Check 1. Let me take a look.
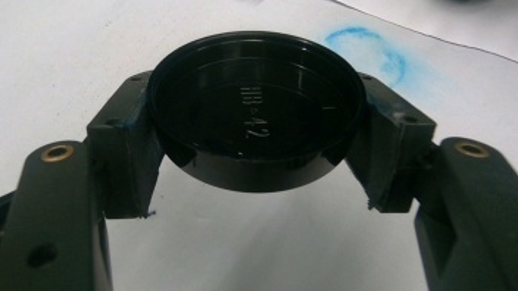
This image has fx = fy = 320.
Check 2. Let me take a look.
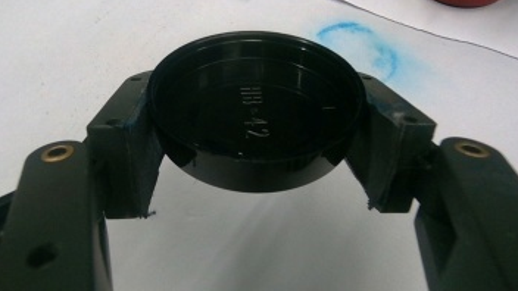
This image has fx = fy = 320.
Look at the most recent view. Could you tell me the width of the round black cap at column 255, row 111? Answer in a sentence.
I'd put it at 2.3 inches.

